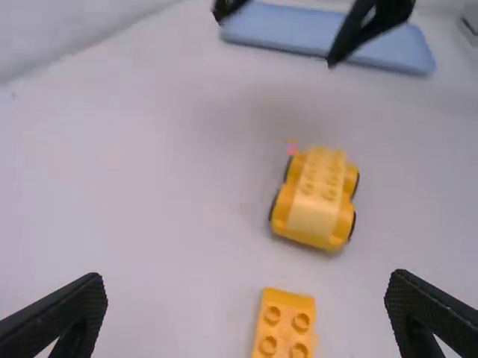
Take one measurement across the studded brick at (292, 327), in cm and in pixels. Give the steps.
Real span ≈ 3.3 cm
Edge pixels: (256, 321), (314, 331)
Span in the image = √((314 - 256)² + (331 - 321)²) = 59 px
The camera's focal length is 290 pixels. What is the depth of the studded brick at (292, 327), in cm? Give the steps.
Depth = focal length · real span / span in the image = 290 · 3.3 / 59 = 16.2 cm
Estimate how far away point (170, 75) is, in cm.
42.1
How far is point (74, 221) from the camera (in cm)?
22.9
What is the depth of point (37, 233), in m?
0.22
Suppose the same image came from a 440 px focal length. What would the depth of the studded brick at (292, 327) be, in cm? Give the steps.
Depth = focal length · real span / span in the image = 440 · 3.3 / 59 = 24.6 cm
